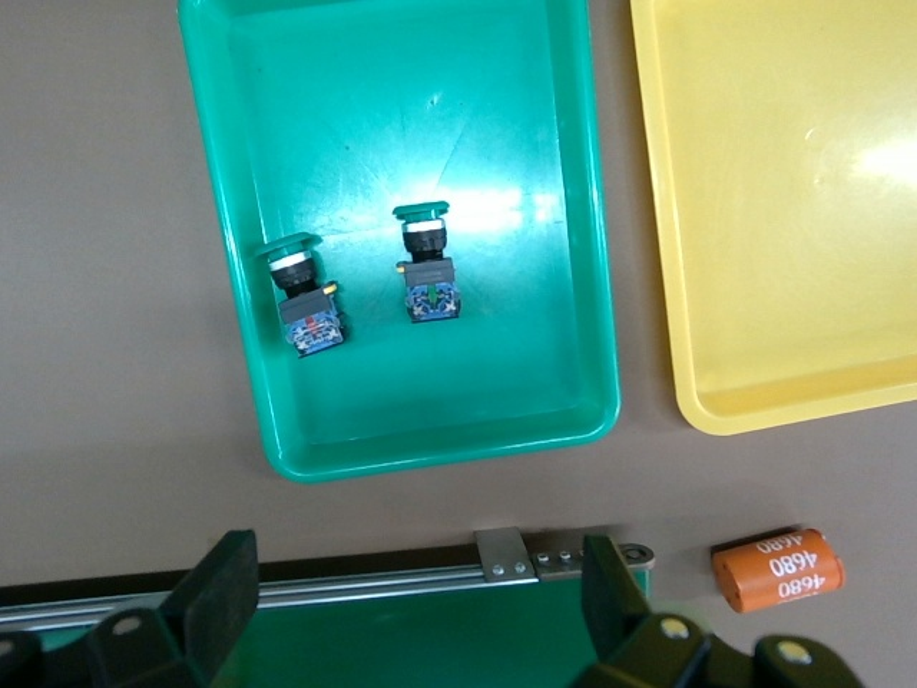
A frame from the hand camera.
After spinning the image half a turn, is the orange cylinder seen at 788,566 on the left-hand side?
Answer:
yes
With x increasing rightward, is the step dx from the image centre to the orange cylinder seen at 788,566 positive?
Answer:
yes
